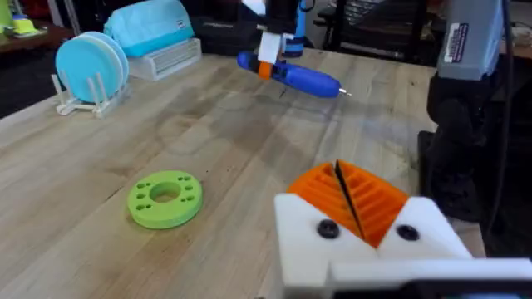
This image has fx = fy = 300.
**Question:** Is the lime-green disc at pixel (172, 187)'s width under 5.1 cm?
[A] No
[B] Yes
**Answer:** A

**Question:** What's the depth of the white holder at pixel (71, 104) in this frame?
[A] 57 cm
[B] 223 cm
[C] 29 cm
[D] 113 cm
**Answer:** A

